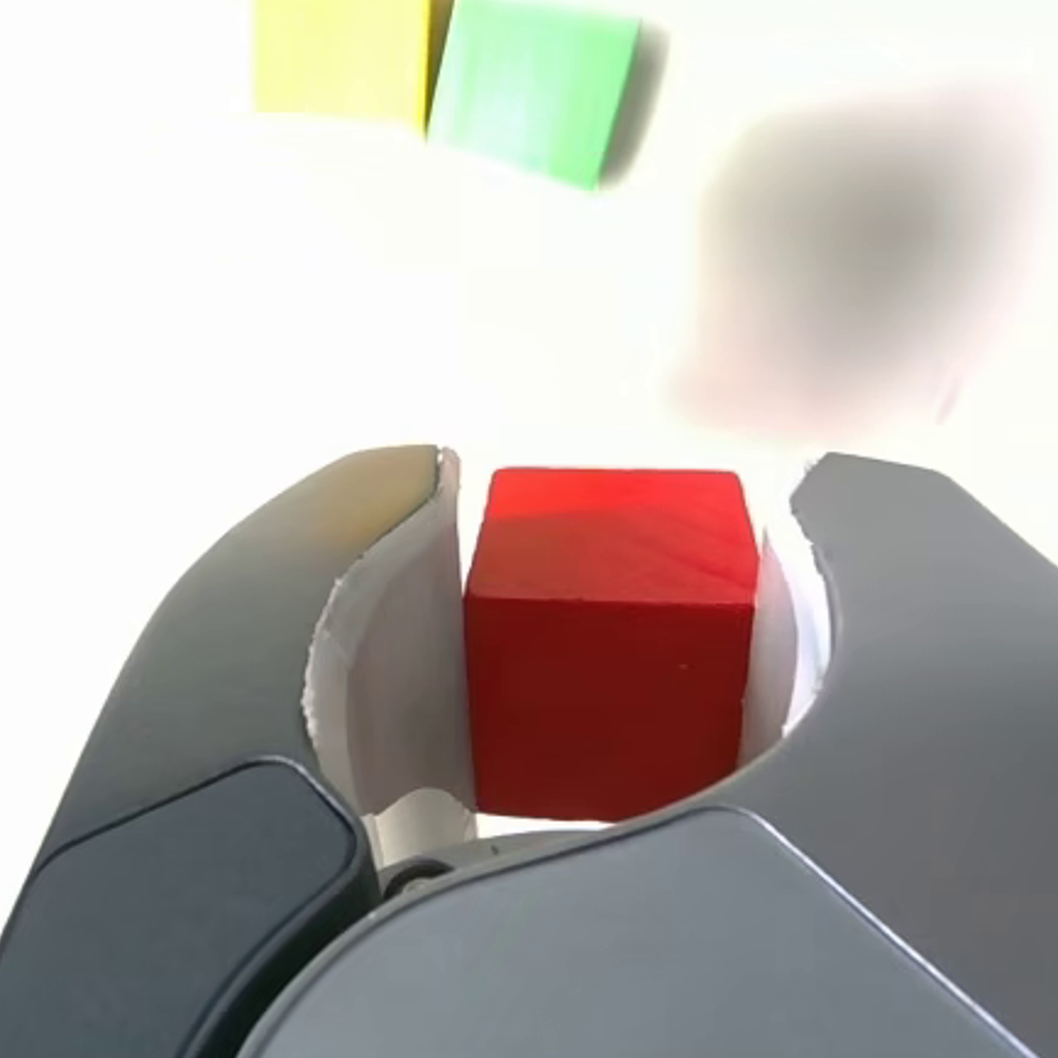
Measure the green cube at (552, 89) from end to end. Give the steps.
Real size ≈ 4.2 cm
Edges: (442, 62), (618, 106)
Size in pixels = sqrt((618 - 442)^2 + (106 - 62)^2) = 181 px
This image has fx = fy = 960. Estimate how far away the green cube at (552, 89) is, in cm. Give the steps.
Distance = focal length * real size / size in pixels = 960 * 4.2 / 181 = 22.3 cm
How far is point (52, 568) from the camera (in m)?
0.33
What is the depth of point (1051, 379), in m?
0.25
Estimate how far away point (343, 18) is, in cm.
22.7
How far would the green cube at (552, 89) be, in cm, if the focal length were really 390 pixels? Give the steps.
Distance = focal length * real size / size in pixels = 390 * 4.2 / 181 = 9.0 cm
